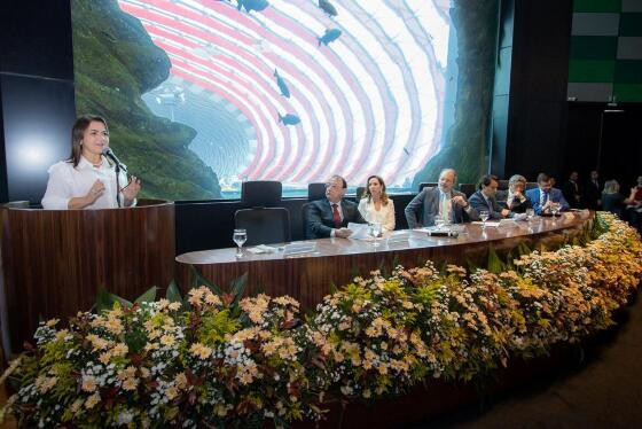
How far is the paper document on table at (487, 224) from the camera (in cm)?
370.7
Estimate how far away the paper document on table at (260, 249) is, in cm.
248.6
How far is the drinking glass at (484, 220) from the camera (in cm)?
362.9
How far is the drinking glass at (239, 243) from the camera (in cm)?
239.0
